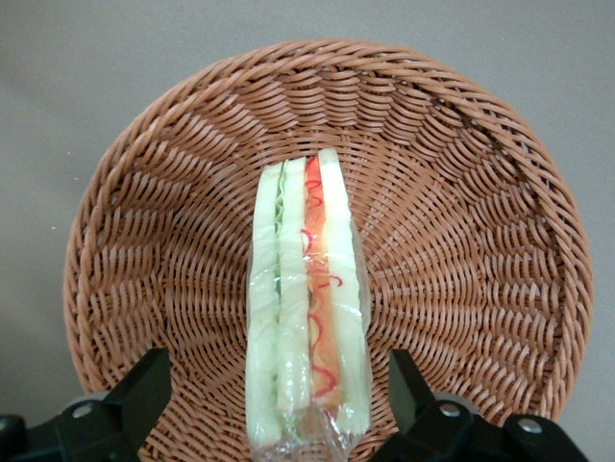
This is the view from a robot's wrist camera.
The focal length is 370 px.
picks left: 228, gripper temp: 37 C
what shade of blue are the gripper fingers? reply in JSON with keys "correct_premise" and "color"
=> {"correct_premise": false, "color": "black"}
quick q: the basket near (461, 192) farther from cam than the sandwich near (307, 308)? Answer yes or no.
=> yes
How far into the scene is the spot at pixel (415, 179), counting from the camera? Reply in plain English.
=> Approximately 9.4 inches.
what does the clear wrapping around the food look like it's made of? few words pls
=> Thin clear plastic
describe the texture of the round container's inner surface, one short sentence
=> It has a woven, wicker-style texture.
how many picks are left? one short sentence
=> There are 228 picks left.
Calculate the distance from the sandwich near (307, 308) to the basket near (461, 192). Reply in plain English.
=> Around 5.6 inches.
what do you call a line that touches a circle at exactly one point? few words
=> A tangent line
